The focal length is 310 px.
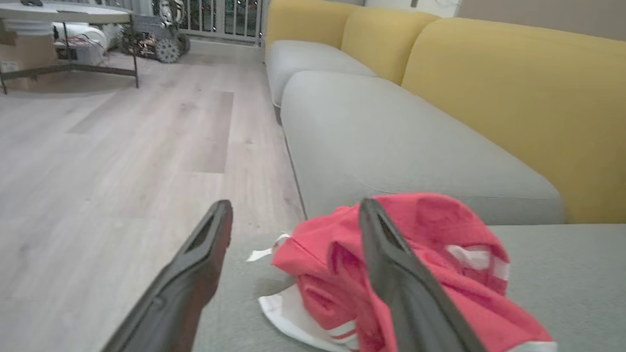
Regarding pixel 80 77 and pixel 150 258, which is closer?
pixel 150 258

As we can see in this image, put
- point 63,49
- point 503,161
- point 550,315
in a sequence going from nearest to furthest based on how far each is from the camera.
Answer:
point 550,315 < point 503,161 < point 63,49

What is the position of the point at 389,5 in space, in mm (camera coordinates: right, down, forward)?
(643, -1426, 2620)

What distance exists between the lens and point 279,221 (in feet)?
3.534

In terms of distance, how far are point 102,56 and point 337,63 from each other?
6.814 ft

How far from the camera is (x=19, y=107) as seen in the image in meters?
1.539

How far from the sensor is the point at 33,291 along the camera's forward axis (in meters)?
0.707

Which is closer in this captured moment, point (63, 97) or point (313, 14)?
point (63, 97)

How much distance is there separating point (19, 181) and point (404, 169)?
4.179 ft

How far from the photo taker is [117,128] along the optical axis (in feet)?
4.899

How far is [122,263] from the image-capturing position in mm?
825

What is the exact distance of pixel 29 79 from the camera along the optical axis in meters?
1.808

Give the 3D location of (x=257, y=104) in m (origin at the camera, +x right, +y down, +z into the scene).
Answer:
(-0.378, -0.489, 2.130)

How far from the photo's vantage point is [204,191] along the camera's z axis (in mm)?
1161

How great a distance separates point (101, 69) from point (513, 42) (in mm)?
2306

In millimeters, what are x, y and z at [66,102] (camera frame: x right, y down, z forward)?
(-1403, -419, 1694)

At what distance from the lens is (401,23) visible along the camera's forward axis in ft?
5.653

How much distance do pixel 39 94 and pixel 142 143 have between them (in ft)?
3.102

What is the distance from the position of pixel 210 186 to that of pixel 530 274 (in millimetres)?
1010

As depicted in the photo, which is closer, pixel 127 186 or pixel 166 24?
pixel 127 186

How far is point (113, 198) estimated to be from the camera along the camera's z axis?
1045 mm

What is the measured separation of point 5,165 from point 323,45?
6.504 feet

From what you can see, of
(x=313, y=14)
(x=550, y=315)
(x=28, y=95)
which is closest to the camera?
(x=550, y=315)
